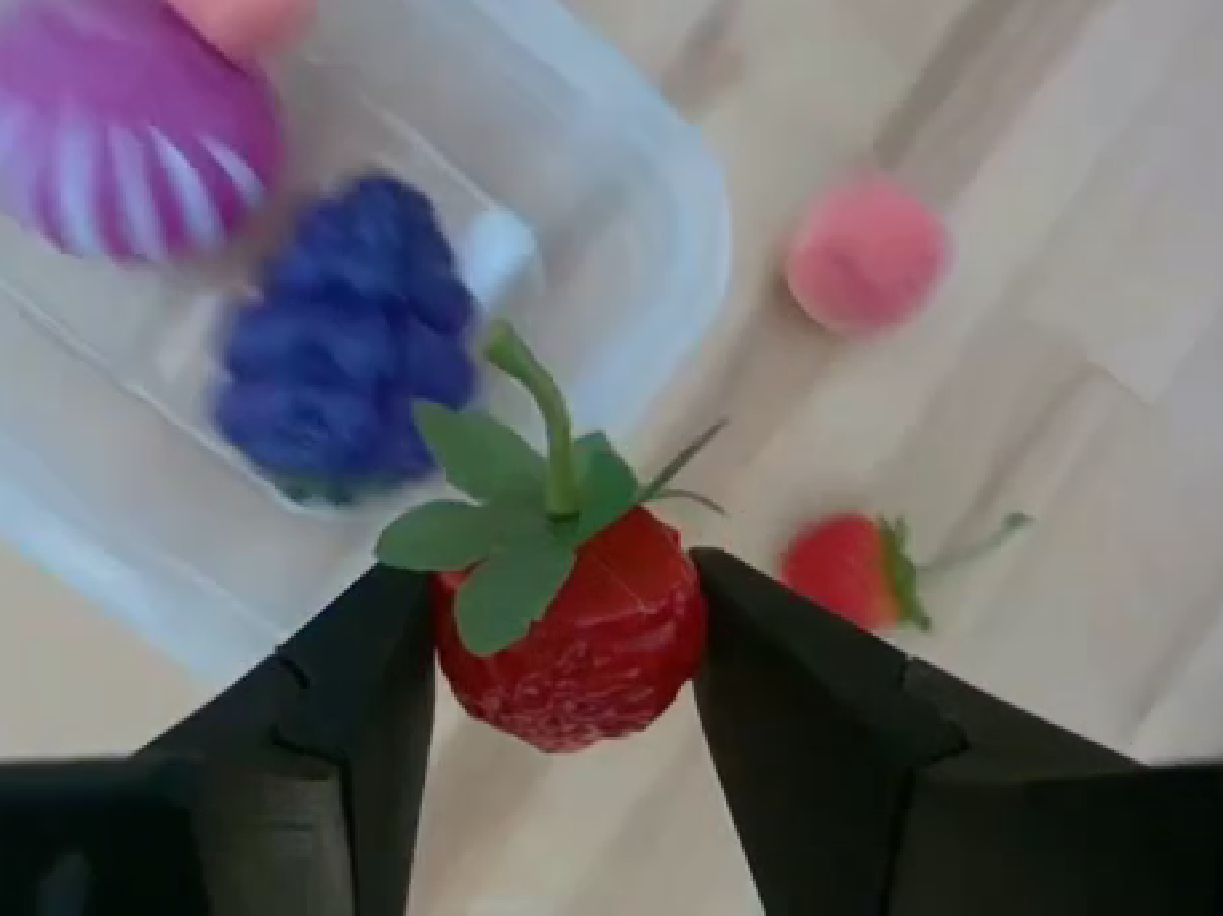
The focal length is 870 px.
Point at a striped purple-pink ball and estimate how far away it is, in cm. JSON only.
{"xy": [118, 124], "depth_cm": 14.0}
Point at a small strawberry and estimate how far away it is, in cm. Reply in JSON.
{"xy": [847, 567], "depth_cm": 18.8}
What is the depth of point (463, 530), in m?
0.10
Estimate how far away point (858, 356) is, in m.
0.20
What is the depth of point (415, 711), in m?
0.08
